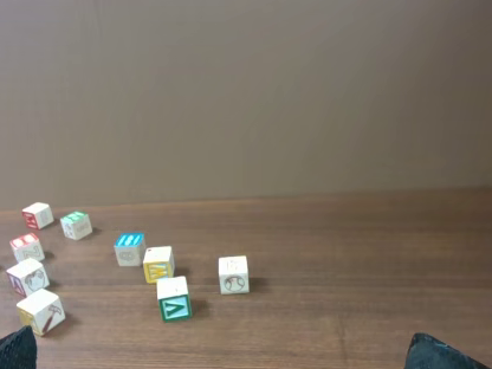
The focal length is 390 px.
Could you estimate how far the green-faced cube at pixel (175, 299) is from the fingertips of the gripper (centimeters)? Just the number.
28.3
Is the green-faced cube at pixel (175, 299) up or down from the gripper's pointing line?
down
